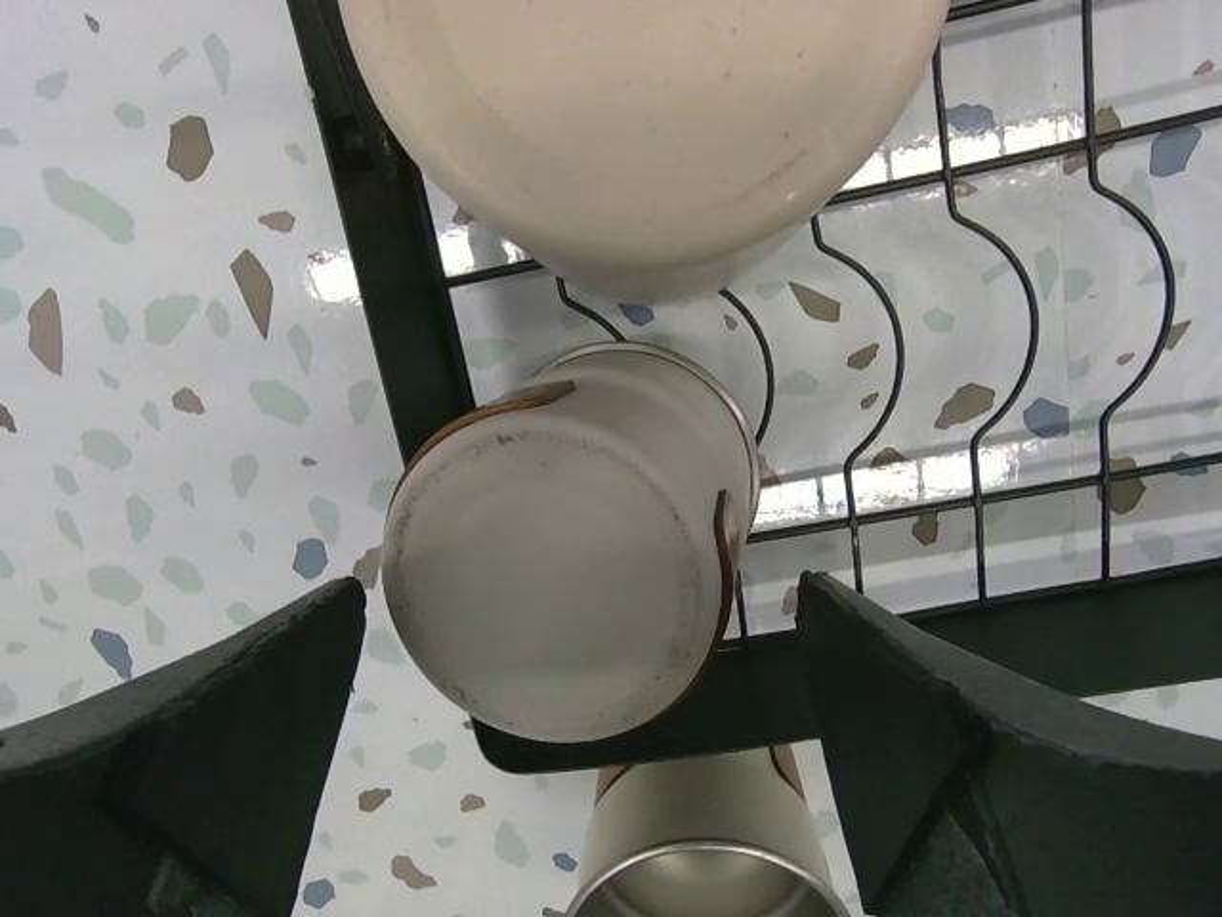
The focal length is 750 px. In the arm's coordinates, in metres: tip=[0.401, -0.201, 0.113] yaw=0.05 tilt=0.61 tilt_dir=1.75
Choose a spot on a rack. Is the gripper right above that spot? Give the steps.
Rack: at (1156, 621)
Going straight down, the gripper lands at: (582, 587)
Error right in the picture ≈ 0.145 m
Error up in the picture ≈ -0.026 m
Picture right, in the arm's axes = (cos(yaw), sin(yaw)) = (cos(0.05), sin(0.05)) = (0.999, 0.050)
Picture up, in the arm's axes = (-sin(yaw), cos(yaw)) = (-0.050, 0.999)
Move = error right × picture right + error up × picture up = 0.145 × (0.999, 0.050) + (-0.026) × (-0.050, 0.999) = (0.146, -0.019) m
New position = tip + move = (0.401, -0.201) + (0.146, -0.019) = (0.547, -0.220) m
Distance to move = √(0.146² + (-0.019)²) = 0.147 m
Lined up (within 0.02 m)? 0.147 ≥ 0.02, so no
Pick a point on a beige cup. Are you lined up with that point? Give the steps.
Beige cup: at (694, 835)
Going straight down, the gripper lands at: (582, 587)
Error right in the picture ≈ 0.024 m
Error up in the picture ≈ -0.075 m
Picture right, in the arm's axes = (cos(yaw), sin(yaw)) = (cos(0.05), sin(0.05)) = (0.999, 0.050)
Picture up, in the arm's axes = (-sin(yaw), cos(yaw)) = (-0.050, 0.999)
Move = error right × picture right + error up × picture up = 0.024 × (0.999, 0.050) + (-0.075) × (-0.050, 0.999) = (0.028, -0.074) m
New position = tip + move = (0.401, -0.201) + (0.028, -0.074) = (0.429, -0.275) m
Distance to move = √(0.028² + (-0.074)²) = 0.079 m
Lined up (within 0.02 m)? 0.079 ≥ 0.02, so no
